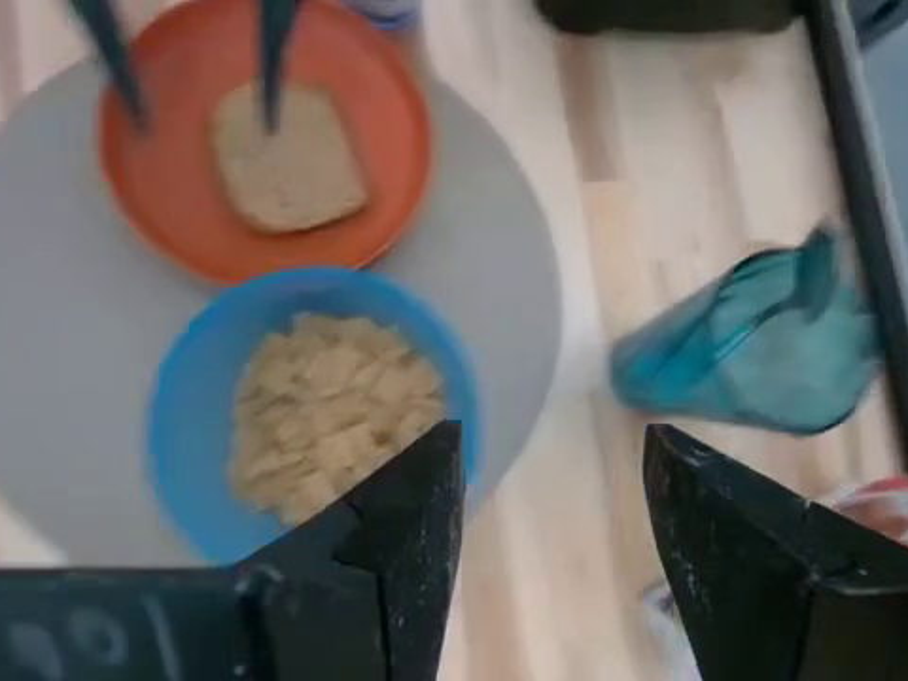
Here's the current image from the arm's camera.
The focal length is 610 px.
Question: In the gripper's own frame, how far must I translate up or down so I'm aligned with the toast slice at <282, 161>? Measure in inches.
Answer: 1.1 inches up

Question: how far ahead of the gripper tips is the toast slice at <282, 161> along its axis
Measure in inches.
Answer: Around 12.1 inches

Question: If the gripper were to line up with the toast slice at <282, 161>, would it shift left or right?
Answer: Left

